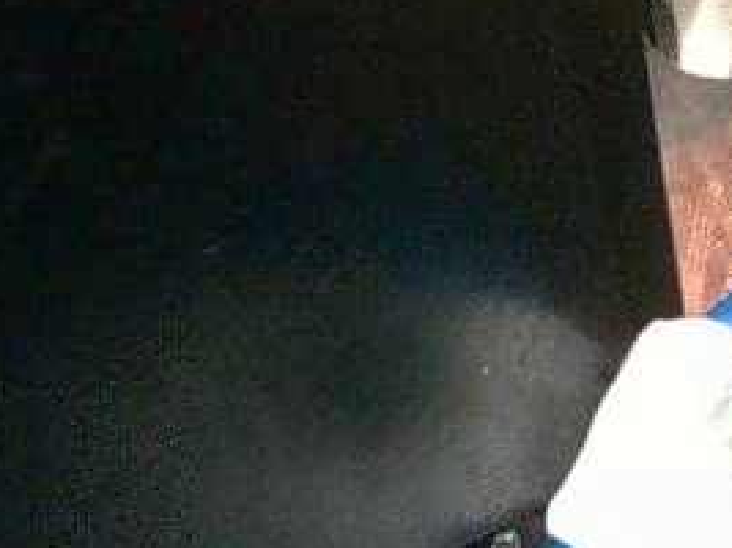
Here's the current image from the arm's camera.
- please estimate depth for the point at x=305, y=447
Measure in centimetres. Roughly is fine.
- 23 cm
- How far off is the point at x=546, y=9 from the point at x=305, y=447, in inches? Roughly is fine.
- 7 in
